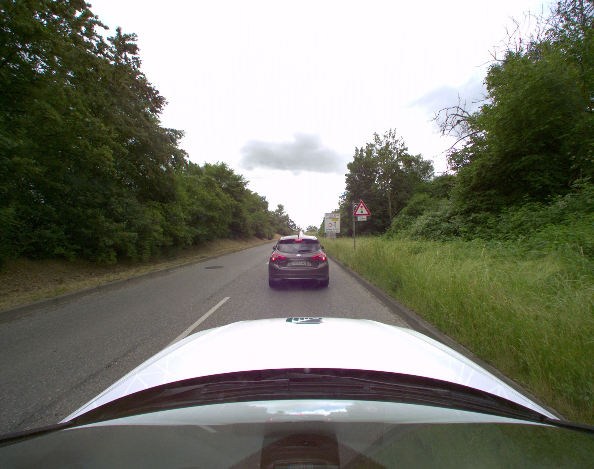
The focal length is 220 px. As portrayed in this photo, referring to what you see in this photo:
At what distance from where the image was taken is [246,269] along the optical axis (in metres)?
9.77

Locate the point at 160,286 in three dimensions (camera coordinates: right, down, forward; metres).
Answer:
(-4.20, 1.57, 6.62)

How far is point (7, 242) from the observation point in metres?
5.77

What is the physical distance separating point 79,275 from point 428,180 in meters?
38.4

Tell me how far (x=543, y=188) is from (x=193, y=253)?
1971cm

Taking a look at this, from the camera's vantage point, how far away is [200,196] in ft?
48.5

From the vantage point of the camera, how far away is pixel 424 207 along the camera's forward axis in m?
21.4

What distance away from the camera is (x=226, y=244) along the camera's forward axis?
22762 mm

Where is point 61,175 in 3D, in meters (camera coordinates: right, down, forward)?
(-7.23, -1.71, 6.70)

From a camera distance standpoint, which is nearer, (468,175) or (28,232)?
(28,232)

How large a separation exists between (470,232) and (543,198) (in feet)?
11.1

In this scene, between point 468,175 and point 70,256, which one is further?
point 468,175

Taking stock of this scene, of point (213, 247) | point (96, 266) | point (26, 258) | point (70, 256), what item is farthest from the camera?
point (213, 247)

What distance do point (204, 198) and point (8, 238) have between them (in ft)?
30.9

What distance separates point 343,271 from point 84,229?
9475 mm

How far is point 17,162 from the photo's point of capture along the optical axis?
5.08m

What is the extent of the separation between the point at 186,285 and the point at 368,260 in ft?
18.9

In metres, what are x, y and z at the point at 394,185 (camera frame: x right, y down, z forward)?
(12.53, -6.32, 29.79)

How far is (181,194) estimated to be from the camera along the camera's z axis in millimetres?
12913

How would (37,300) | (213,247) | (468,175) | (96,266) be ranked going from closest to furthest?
(37,300) → (96,266) → (468,175) → (213,247)

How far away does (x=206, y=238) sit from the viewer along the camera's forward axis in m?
19.8

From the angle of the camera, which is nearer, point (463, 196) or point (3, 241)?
point (3, 241)

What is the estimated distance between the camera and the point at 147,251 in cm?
977
